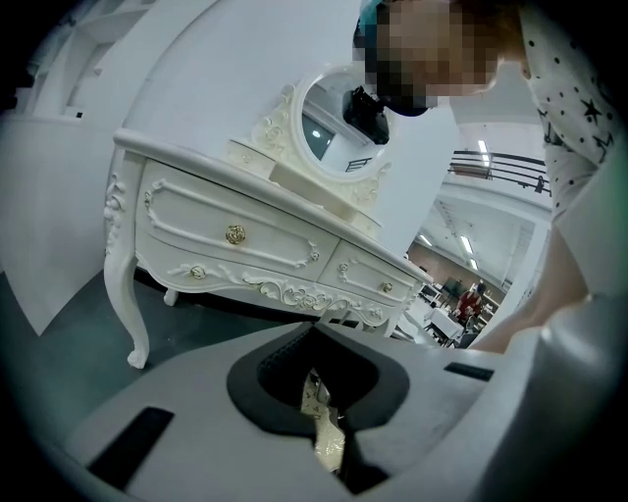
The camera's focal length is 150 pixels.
What's the z-distance of the spot at 395,145 from the camera, in cm? Number only.
=> 63.7
Find the distance between the spot at 201,132 and the camera. Answer in cm. Number only.
=> 40.9
Is the spot at 231,191 in front of the spot at 258,129, as seen from the camera? (yes/no)
=> Yes
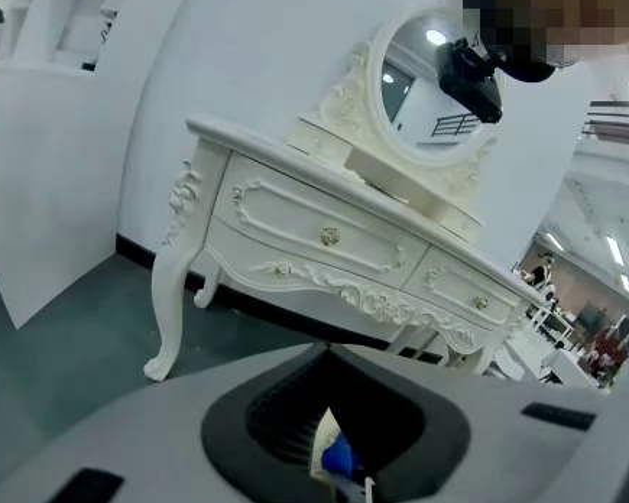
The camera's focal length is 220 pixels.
What's the z-distance of the dressing table at 344,246 from the camera, in cm? Number only.
=> 38.1
Find the distance between the spot at 194,158 and the camera. Answer in cm. Number only.
=> 31.6
Is the spot at 168,289 in front of the spot at 386,142, as seen from the camera? (yes/no)
=> Yes
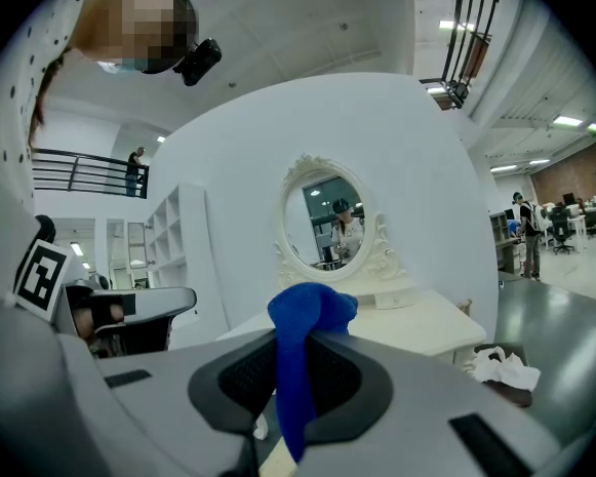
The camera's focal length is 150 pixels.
What's the z-distance of the spot at 315,242 from the camera, in cm? Number only.
=> 85.1
Find the distance between the crumpled blue cloth at 310,312 and the camera. Answer in cm. Number only.
=> 9.4
Is the spot at 186,160 in front of the spot at 168,236, as seen from the camera? (yes/no)
=> No
